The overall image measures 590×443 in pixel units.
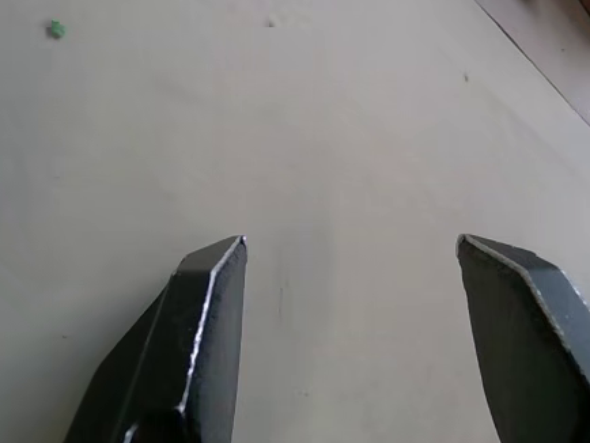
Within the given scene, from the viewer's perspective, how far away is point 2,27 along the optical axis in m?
0.093

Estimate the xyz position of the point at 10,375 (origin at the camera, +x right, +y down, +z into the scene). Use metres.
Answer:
(-0.042, 0.023, 0.080)

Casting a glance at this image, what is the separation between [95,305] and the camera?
0.299 feet

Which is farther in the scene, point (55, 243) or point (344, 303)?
point (344, 303)

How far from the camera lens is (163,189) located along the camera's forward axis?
0.348 ft

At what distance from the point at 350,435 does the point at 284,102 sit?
0.267 feet

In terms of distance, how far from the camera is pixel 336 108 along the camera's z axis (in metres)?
0.149

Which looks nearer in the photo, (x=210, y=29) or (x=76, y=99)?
(x=76, y=99)

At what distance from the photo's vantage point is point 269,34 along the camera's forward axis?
14.1 centimetres

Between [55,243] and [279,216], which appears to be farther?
[279,216]

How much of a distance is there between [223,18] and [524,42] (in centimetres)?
23.4

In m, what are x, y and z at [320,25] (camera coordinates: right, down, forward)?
(0.007, -0.057, 0.154)

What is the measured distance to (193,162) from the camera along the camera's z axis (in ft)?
0.370

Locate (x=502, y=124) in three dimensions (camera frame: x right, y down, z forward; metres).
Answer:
(0.087, -0.041, 0.221)

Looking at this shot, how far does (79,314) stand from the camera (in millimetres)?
89

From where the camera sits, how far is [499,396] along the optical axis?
0.269 ft

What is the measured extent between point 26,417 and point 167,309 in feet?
0.099

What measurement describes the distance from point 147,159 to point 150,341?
0.048m

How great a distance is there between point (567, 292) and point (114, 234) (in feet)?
0.243

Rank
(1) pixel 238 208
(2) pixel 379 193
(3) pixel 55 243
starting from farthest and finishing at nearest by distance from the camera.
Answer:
1. (2) pixel 379 193
2. (1) pixel 238 208
3. (3) pixel 55 243

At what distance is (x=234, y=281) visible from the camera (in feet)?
0.283

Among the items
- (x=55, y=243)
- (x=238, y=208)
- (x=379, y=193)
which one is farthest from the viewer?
(x=379, y=193)

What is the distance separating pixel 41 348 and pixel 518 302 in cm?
7.2
